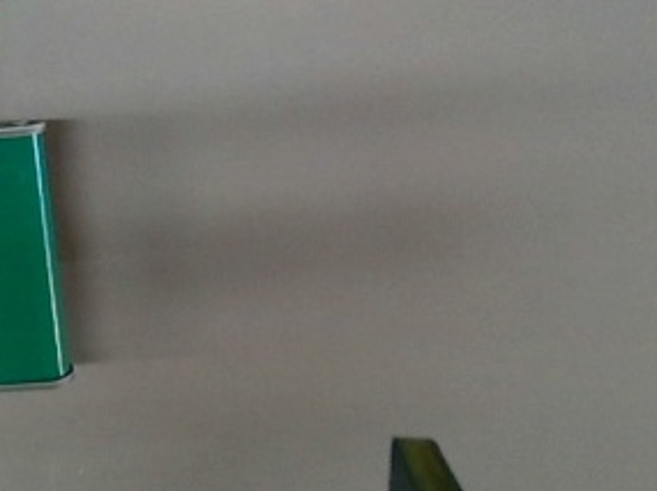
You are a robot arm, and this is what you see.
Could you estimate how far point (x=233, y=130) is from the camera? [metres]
0.564 m
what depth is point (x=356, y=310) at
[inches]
24.1 in
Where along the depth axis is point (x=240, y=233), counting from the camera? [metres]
0.586 m
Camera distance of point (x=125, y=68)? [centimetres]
54.2 cm
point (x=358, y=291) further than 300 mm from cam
Yes
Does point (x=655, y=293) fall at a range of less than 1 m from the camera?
Yes
